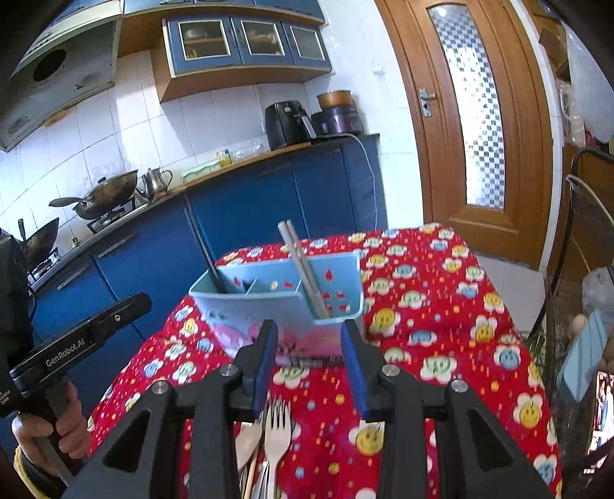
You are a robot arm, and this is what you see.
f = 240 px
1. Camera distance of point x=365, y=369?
3.2 inches.
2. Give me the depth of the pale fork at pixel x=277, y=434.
7.1 inches.
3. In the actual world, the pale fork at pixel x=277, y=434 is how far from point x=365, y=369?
6.5 inches.
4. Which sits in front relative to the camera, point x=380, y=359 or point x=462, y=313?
Point x=380, y=359.
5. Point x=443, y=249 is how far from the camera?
15.2 inches.
